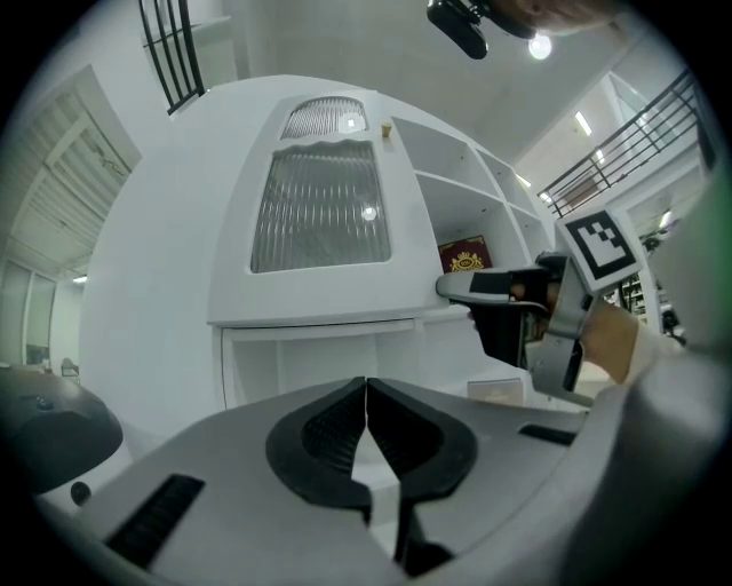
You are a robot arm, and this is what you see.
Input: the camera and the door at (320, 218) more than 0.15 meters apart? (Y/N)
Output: Y
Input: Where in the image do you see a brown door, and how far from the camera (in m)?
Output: not found
